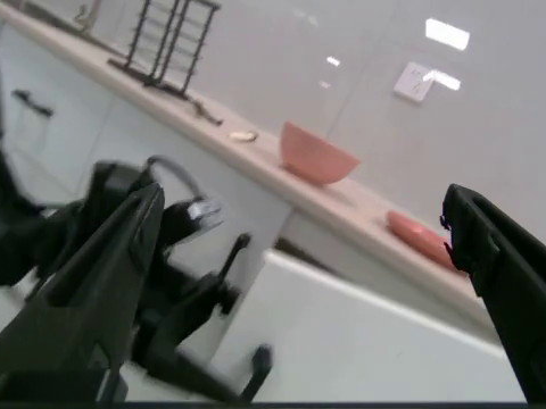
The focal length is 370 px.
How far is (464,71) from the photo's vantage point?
92.6 centimetres

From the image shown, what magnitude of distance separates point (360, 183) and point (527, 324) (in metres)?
1.001

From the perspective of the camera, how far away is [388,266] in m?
0.459

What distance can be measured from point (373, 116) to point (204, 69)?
594mm

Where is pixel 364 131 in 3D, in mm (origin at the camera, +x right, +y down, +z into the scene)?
(258, -207, 1043)

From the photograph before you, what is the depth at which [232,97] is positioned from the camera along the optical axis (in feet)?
3.984

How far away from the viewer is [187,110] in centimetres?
69.2

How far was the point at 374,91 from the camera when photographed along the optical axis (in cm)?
102.2

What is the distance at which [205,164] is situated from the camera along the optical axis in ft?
1.876

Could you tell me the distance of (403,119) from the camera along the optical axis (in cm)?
99.7

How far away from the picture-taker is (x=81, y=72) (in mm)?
676

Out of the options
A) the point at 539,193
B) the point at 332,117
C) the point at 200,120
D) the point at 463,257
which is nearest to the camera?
the point at 463,257

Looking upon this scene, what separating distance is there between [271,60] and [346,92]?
26.3cm

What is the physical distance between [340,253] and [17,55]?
76.0 centimetres

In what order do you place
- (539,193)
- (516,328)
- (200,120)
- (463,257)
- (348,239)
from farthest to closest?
(539,193), (200,120), (348,239), (463,257), (516,328)

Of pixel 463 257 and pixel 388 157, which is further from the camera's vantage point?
pixel 388 157

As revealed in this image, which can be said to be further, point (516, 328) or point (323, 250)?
point (323, 250)

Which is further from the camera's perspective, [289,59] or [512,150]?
[289,59]

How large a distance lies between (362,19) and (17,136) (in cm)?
89.4

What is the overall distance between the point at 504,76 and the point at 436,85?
15.6cm

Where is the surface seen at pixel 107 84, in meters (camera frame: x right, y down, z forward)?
(-0.285, -0.207, 0.643)

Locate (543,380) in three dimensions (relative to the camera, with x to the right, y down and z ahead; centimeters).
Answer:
(5.5, 3.6, 7.4)

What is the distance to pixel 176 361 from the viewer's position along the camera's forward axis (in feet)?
0.887
